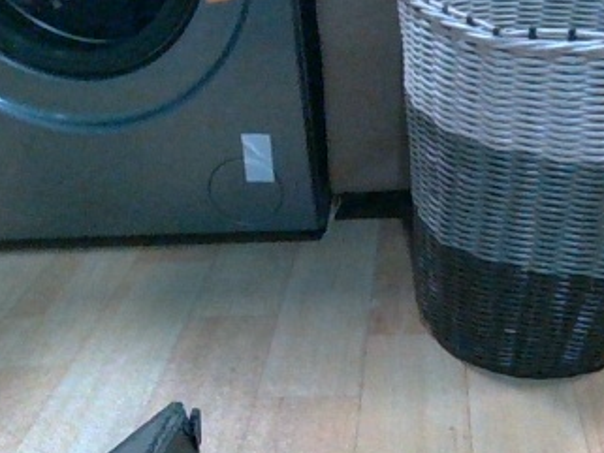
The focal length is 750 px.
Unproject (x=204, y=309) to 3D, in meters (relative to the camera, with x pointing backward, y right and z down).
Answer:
(-1.048, -0.129, 0.113)

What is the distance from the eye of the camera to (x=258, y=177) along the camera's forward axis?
1.017 m

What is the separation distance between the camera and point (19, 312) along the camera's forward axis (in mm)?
1087

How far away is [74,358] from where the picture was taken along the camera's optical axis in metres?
0.990

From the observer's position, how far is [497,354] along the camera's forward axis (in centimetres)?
80.2

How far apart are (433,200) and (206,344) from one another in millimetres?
373

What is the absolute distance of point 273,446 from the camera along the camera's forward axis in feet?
2.662

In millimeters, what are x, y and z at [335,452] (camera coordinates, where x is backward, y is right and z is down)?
(-792, 36, 239)

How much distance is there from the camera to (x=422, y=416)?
2.700 feet

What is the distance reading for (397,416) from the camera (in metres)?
0.828

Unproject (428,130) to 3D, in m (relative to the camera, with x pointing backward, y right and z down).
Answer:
(-0.763, 0.130, -0.098)

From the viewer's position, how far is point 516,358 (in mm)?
788

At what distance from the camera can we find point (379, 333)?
0.956 m

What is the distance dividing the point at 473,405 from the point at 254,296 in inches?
14.22
